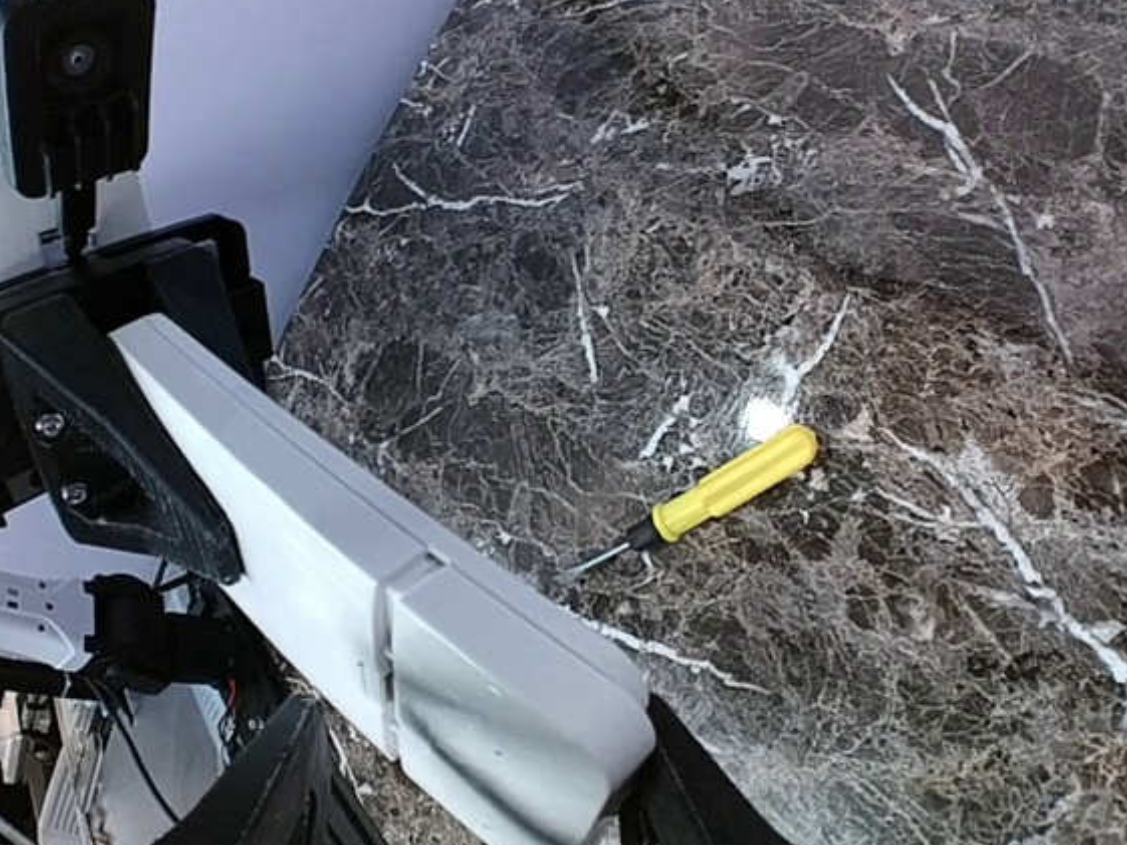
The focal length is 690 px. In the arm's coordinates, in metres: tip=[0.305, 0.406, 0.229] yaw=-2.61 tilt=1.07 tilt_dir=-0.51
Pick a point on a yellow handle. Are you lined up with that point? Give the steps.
Yellow handle: at (788, 452)
Going straight down, the gripper lands at: (475, 728)
Gap right in the picture ≈ -0.008 m (measured in the arm's xy plane; from this camera angle, the point appears right of the landing spot)
Gap up in the picture ≈ 0.089 m
Picture right, in the arm's axes = (cos(yaw), sin(yaw)) = (cos(-2.61), sin(-2.61)) = (-0.862, -0.507)
Picture up, in the arm's axes = (-sin(yaw), cos(yaw)) = (0.507, -0.862)
Move = gap right × picture right + gap up × picture up = -0.008 × (-0.862, -0.507) + 0.089 × (0.507, -0.862) = (0.052, -0.073) m
Goal = tip + move = (0.305, 0.406) + (0.052, -0.073) = (0.357, 0.333) m
Length of the move = √(0.052² + (-0.073)²) = 0.090 m
Lined up (within 0.02 m)? 0.090 ≥ 0.02, so no
